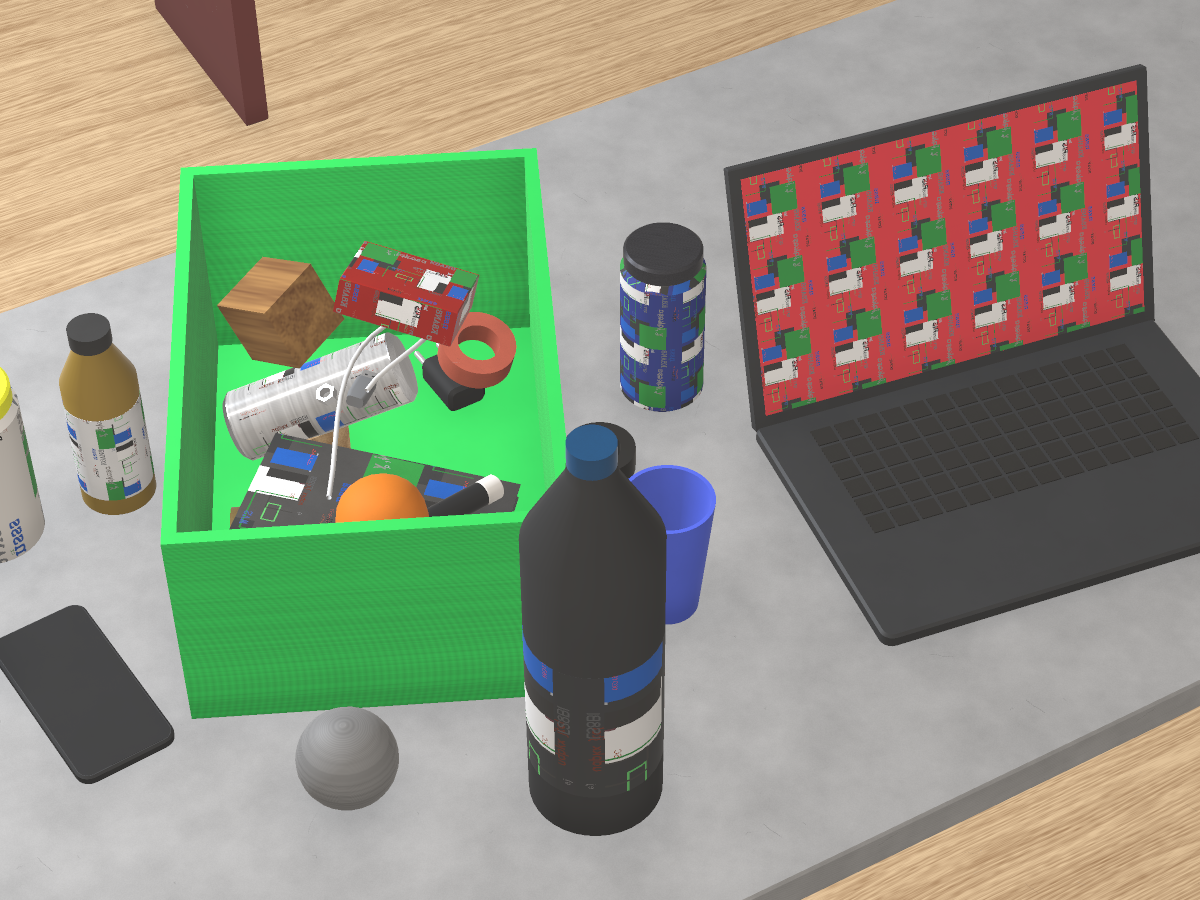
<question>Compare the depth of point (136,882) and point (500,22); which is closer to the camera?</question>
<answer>point (136,882)</answer>
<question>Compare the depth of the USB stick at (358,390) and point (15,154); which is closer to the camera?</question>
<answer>the USB stick at (358,390)</answer>
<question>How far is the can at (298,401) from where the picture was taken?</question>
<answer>1.88 metres</answer>
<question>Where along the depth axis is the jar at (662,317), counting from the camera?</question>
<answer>1.90 metres</answer>
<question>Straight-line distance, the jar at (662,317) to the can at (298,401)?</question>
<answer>0.27 metres</answer>
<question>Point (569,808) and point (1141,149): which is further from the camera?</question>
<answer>point (1141,149)</answer>
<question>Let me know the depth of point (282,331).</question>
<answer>1.87 metres</answer>
